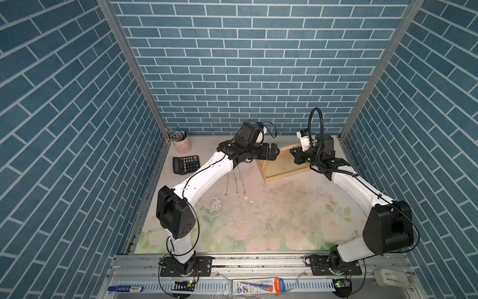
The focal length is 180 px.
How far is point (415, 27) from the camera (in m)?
0.74
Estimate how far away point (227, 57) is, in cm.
87.5
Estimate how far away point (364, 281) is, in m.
0.69
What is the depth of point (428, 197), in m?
0.68
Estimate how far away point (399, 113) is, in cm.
80.2
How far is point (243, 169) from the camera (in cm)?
106.5
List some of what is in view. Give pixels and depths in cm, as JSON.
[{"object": "pink pen holder cup", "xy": [184, 146], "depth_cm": 107.7}, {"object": "pens in pink cup", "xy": [177, 136], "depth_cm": 98.9}, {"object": "white plastic bracket", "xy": [384, 278], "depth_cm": 69.3}, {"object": "black desk calculator", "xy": [181, 165], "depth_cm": 105.0}, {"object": "aluminium base rail", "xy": [213, 276], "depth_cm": 73.1}]
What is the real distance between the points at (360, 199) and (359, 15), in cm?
74.2
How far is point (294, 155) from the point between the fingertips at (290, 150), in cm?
4.7
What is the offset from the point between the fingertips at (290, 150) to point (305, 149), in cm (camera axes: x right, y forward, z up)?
4.2, -9.4, 0.1
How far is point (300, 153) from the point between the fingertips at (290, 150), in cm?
10.7
